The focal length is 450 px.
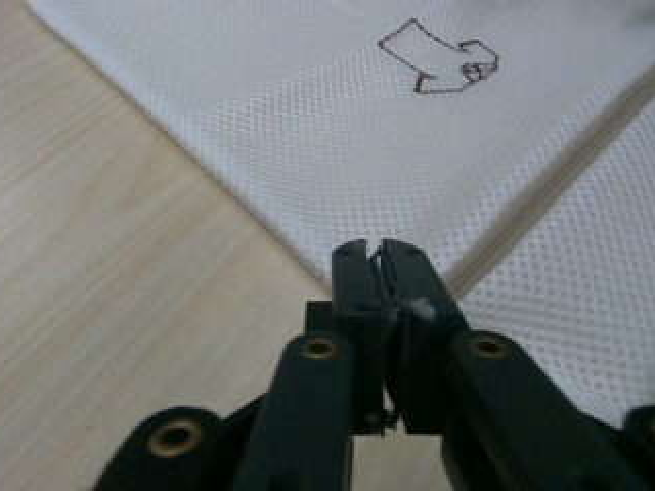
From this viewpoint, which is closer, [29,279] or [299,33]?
[29,279]

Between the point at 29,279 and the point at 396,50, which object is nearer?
the point at 29,279

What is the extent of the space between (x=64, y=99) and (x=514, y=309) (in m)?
0.234

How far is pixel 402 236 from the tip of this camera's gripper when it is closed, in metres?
0.073

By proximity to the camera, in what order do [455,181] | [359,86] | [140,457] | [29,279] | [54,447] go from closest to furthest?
[140,457], [54,447], [29,279], [455,181], [359,86]

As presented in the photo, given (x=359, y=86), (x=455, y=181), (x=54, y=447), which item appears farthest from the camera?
(x=359, y=86)

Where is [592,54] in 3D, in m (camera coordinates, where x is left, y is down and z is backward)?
(-0.155, -0.112, -0.253)

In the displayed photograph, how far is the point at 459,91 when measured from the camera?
0.236 m

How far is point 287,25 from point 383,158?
0.122 meters

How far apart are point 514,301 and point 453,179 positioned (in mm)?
67

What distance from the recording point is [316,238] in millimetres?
181

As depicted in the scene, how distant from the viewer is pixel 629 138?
0.198 metres

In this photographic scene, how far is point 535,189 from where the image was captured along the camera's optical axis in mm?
186

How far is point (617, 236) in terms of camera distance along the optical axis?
173 mm

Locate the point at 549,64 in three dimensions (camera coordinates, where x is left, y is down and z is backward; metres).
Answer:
(-0.127, -0.103, -0.248)

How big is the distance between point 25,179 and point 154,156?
2.17 inches

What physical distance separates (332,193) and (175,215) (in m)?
0.068

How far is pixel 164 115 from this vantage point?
217 mm

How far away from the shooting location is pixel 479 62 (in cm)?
25.1

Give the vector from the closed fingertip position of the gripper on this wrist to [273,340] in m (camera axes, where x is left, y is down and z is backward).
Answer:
(0.032, 0.026, -0.045)

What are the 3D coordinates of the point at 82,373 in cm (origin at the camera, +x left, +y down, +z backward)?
(8.2, 4.3, -15.0)

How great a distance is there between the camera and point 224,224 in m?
0.186

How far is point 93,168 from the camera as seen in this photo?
0.202 m

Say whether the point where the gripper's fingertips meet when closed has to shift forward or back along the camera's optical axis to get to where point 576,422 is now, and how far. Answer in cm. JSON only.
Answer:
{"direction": "back", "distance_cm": 5.9}

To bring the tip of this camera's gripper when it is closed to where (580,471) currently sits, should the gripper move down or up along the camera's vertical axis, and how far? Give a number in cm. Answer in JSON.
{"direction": "down", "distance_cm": 1.7}

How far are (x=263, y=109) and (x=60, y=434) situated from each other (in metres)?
0.161

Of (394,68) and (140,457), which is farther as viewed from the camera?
(394,68)
